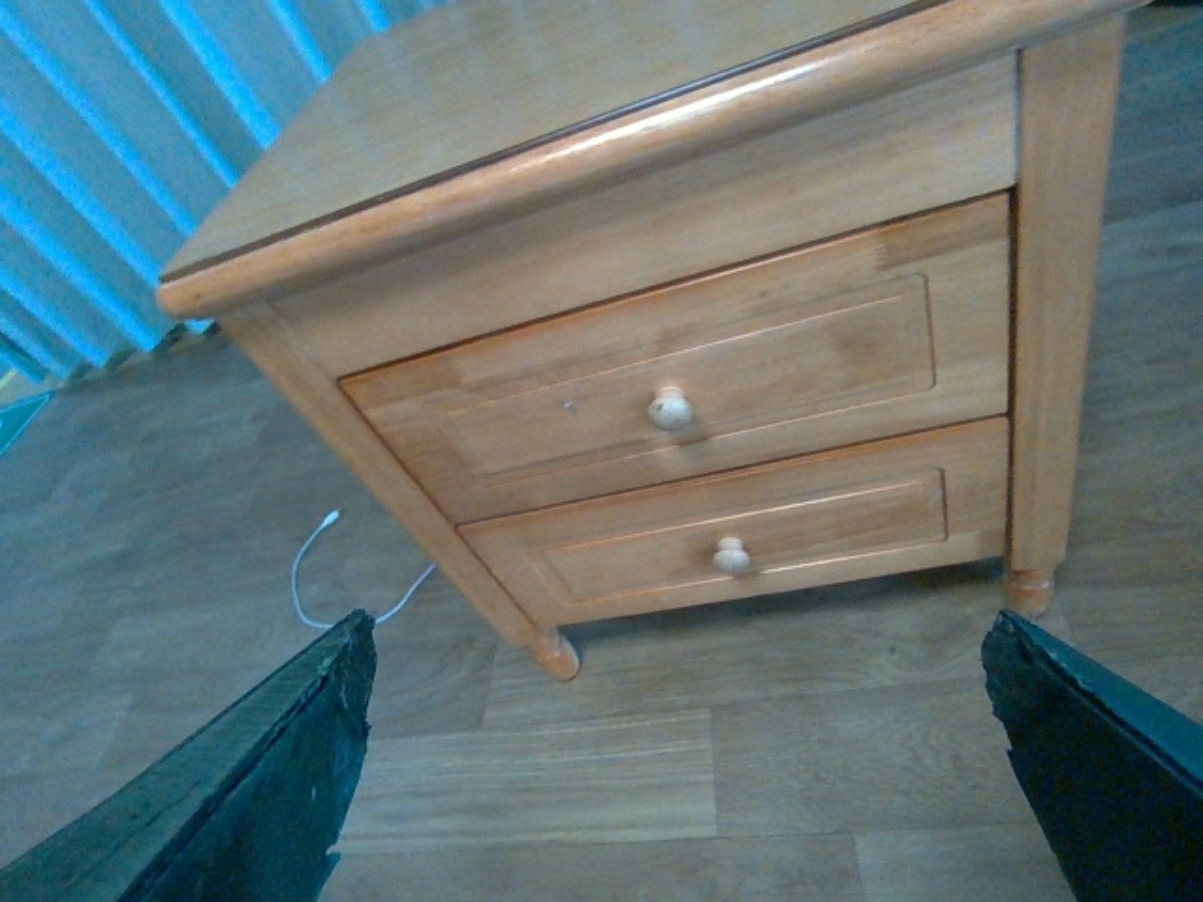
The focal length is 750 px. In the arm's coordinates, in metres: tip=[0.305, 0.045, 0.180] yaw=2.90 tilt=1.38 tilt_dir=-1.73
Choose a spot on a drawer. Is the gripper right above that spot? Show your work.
Drawer: pixel (912, 502)
Going straight down, the gripper lands: below the image
Gap right in the image: about 0.081 m
Gap up in the image: about 0.297 m
Image right, in the arm's axes = (cos(yaw), sin(yaw)) = (cos(2.90), sin(2.90)) = (-0.971, 0.239)
Image up, in the arm's axes = (-sin(yaw), cos(yaw)) = (-0.239, -0.971)
Move = gap right * image right + gap up * image up = 0.081 * (-0.971, 0.239) + 0.297 * (-0.239, -0.971) = (-0.150, -0.269) m
New position = tip + move = (0.305, 0.045) + (-0.150, -0.269) = (0.155, -0.224) m
Length of the move = sqrt((-0.150)^2 + (-0.269)^2) = 0.308 m
Lined up (within 0.02 m)? 0.308 >= 0.02, so no
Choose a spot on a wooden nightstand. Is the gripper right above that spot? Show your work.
Wooden nightstand: pixel (673, 301)
Going straight down, the gripper lands: below the image
Gap right in the image: about -0.019 m
Gap up in the image: about 0.290 m
Image right, in the arm's axes = (cos(yaw), sin(yaw)) = (cos(2.90), sin(2.90)) = (-0.971, 0.239)
Image up, in the arm's axes = (-sin(yaw), cos(yaw)) = (-0.239, -0.971)
Move = gap right * image right + gap up * image up = -0.019 * (-0.971, 0.239) + 0.290 * (-0.239, -0.971) = (-0.051, -0.286) m
New position = tip + move = (0.305, 0.045) + (-0.051, -0.286) = (0.254, -0.241) m
Length of the move = sqrt((-0.051)^2 + (-0.286)^2) = 0.291 m
Lined up (within 0.02 m)? 0.291 >= 0.02, so no
